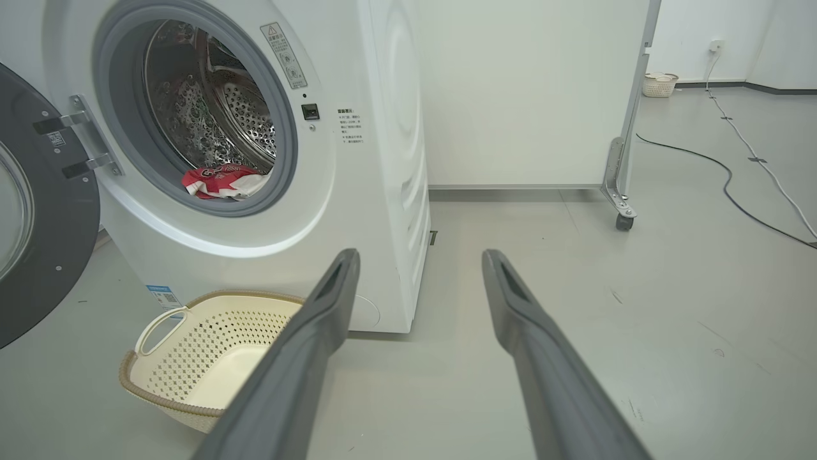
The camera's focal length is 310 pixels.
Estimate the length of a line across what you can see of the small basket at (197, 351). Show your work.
Physical size ≈ 23.5 cm
Edges: (158, 406), (242, 291)
Apparent size = sqrt((242 - 158)^2 + (406 - 291)^2) = 142 px
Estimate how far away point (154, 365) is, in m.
0.53
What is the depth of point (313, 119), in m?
0.43
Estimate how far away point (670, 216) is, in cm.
91.5
